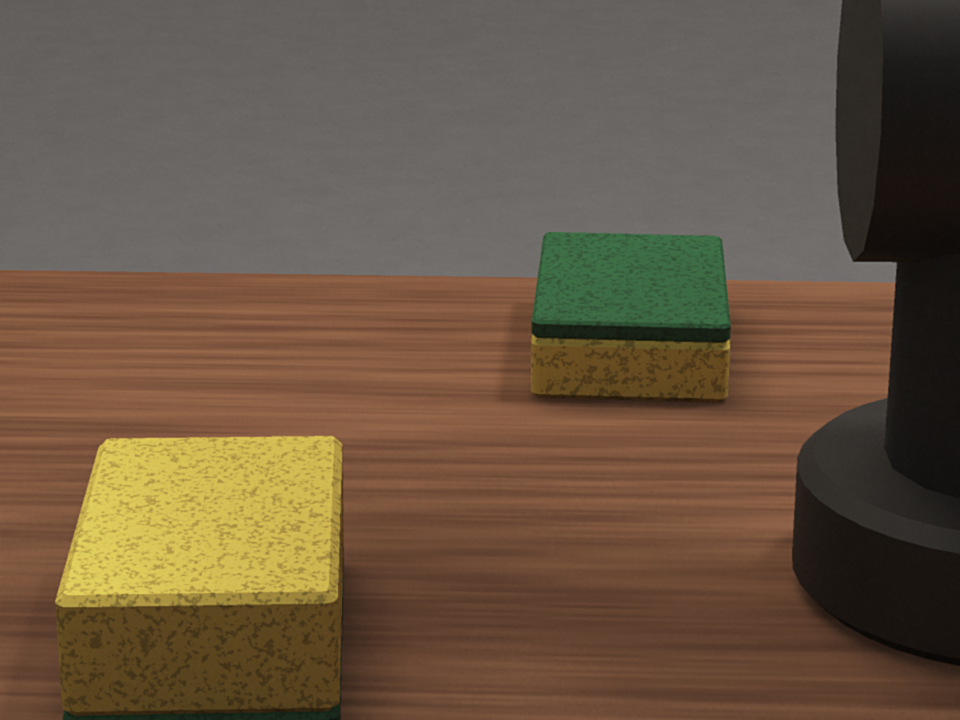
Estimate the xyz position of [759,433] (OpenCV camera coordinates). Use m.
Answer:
(0.083, 0.022, 0.712)

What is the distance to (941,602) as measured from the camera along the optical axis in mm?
565

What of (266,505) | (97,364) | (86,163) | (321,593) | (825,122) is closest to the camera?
(321,593)

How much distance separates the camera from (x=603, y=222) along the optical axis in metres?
3.261

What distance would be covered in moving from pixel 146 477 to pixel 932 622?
193mm

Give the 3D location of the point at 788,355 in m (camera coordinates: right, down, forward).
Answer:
(0.100, -0.001, 0.776)

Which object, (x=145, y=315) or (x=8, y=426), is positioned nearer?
(x=8, y=426)

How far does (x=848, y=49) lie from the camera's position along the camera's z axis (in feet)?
1.930

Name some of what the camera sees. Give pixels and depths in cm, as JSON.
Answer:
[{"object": "sponge", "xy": [206, 582], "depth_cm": 53.1}]

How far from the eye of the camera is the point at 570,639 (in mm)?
585

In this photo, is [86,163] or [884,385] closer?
[884,385]

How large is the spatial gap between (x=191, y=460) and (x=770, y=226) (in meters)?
2.698

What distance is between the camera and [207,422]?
2.358 feet

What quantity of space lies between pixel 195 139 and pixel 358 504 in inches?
120.14

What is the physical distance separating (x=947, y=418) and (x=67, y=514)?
0.241m

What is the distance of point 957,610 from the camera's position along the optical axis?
56.4 cm

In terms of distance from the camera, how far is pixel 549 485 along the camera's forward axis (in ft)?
2.214

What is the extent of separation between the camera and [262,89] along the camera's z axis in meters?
3.967
